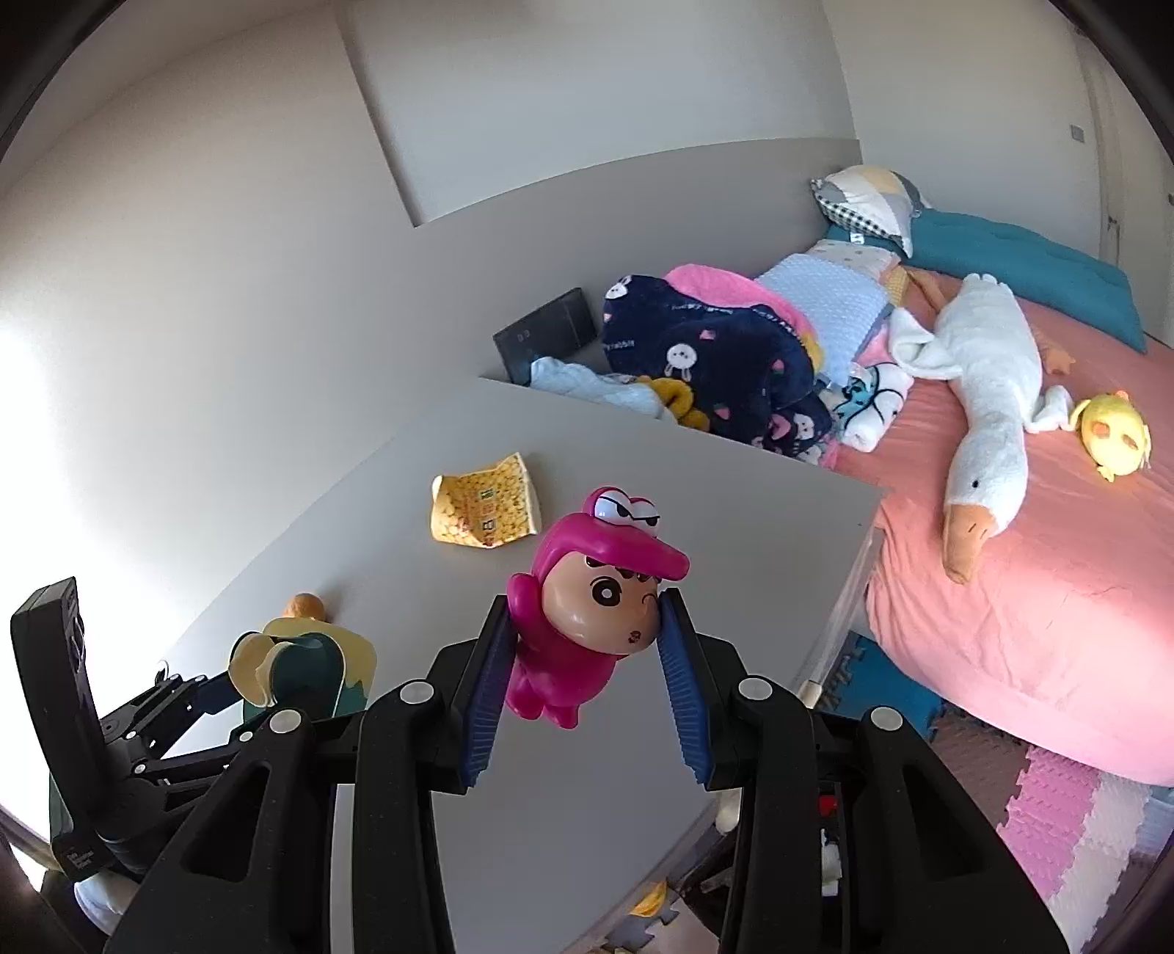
Quick check: width of the yellow snack bag? I need it in cm. -> 8.0 centimetres
Find the real distance, not the image one, between the yellow snack bag at 483,508 and the magenta figurine at 585,607. I need it in cm. -> 25.9 centimetres
